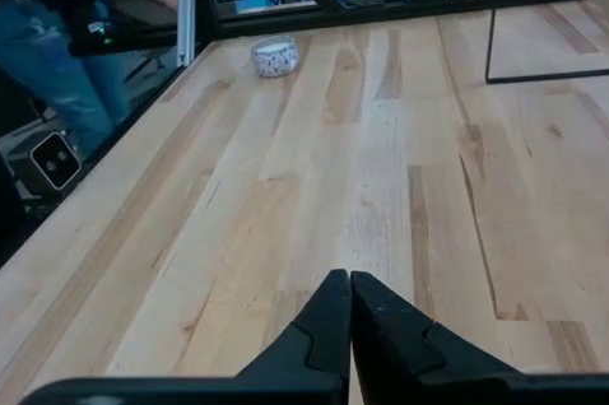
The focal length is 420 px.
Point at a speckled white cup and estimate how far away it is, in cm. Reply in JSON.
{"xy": [275, 54], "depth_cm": 52.8}
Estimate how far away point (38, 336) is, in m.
0.269
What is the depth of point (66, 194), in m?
0.396
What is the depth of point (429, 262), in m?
0.268
